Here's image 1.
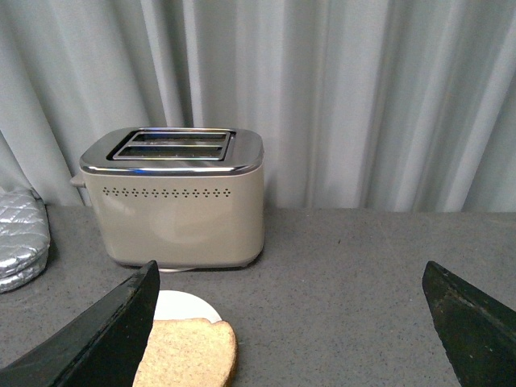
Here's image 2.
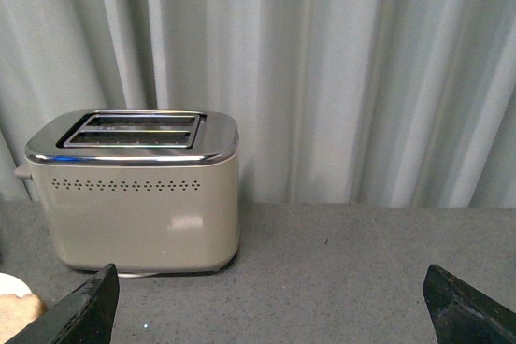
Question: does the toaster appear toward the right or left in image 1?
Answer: Left

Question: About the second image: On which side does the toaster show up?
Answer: Left

